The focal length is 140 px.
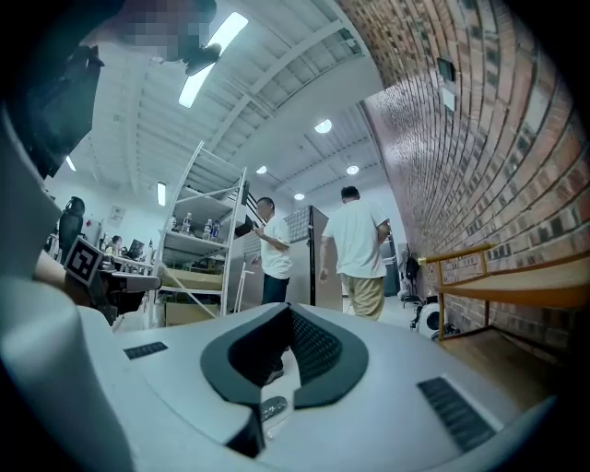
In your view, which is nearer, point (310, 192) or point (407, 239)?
point (407, 239)

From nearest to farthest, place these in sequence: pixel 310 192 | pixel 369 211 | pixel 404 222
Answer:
pixel 369 211 < pixel 404 222 < pixel 310 192

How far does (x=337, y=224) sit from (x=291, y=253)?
40.82 inches

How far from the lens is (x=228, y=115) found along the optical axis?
1582 millimetres

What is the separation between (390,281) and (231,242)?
18.710 feet

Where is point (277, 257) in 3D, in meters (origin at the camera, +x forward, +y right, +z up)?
(1.170, -0.120, -0.207)

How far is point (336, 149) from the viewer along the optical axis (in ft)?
16.99

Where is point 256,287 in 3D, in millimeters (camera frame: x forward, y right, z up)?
(2459, -640, -1003)

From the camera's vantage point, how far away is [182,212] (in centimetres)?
139.4

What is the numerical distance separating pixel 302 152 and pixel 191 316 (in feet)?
20.47

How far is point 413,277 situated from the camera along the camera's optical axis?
2.37m

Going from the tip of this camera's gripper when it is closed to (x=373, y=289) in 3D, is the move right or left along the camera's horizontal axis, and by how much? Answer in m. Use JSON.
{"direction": "right", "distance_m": 0.574}

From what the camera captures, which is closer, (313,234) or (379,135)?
(313,234)

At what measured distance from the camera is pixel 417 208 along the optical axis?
182.1 cm

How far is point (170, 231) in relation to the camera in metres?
0.88

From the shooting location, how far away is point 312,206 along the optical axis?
202.2cm

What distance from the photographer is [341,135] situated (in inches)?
178.96

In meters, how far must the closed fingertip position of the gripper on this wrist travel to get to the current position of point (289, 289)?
1.95

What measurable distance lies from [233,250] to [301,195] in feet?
15.28

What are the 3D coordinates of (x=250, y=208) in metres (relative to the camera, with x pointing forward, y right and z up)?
(4.801, -1.451, 0.873)

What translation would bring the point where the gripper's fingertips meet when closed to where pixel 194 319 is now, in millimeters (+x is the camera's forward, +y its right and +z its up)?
(746, -739, -616)

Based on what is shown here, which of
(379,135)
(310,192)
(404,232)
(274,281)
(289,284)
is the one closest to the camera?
(274,281)

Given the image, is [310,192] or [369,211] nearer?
[369,211]

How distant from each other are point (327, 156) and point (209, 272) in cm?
642.1

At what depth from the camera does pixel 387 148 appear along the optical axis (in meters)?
2.58

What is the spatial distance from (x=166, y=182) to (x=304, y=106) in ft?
12.09

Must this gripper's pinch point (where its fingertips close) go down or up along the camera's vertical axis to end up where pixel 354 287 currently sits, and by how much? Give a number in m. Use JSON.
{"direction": "down", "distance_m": 0.343}
